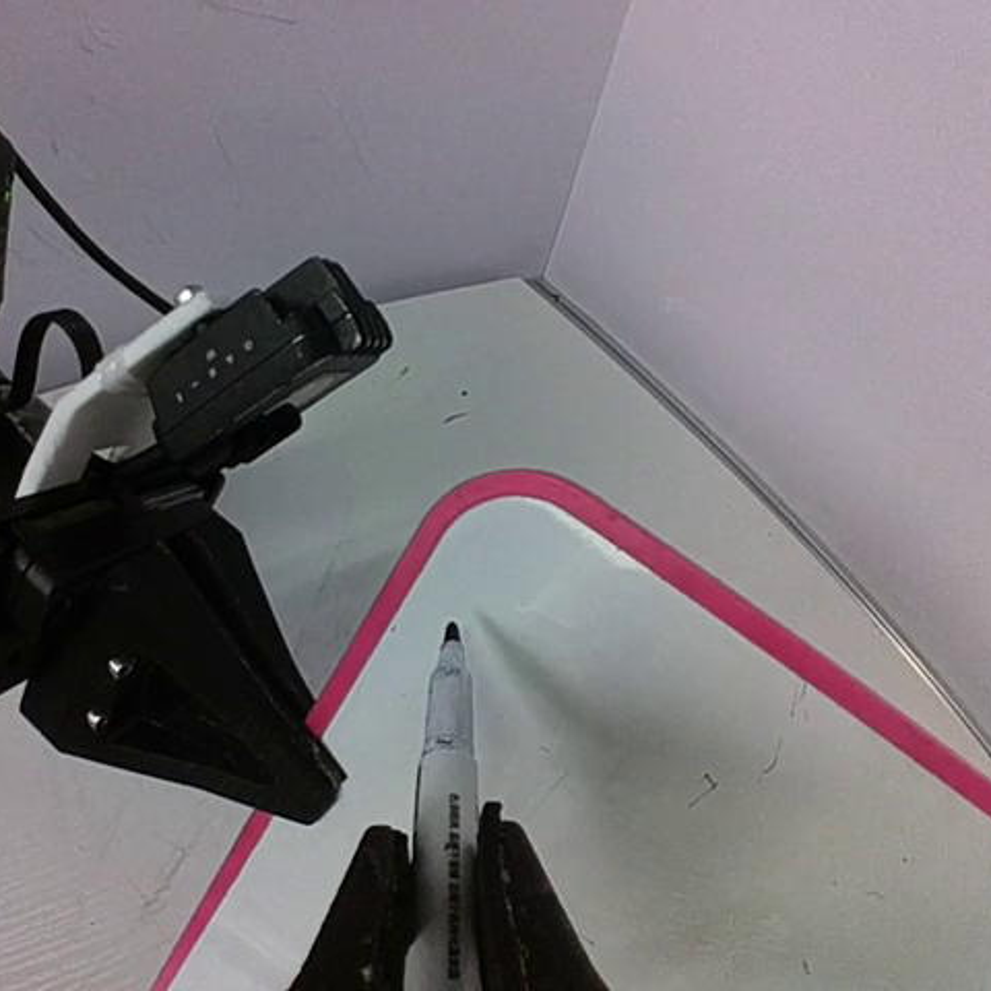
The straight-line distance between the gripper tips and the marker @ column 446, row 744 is 19 millimeters.
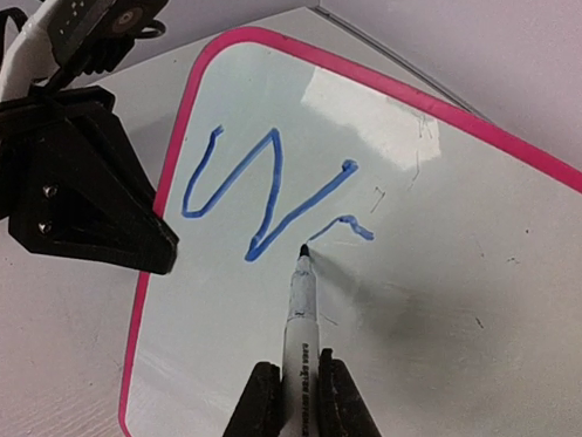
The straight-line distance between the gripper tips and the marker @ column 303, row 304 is 25 millimeters.
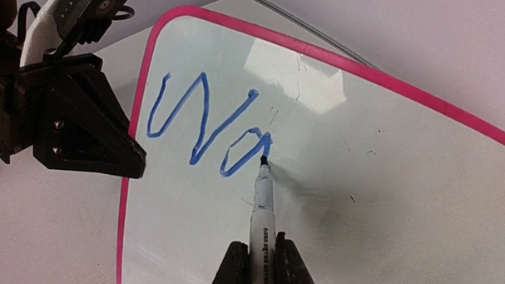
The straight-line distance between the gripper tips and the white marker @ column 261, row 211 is 18 millimeters.
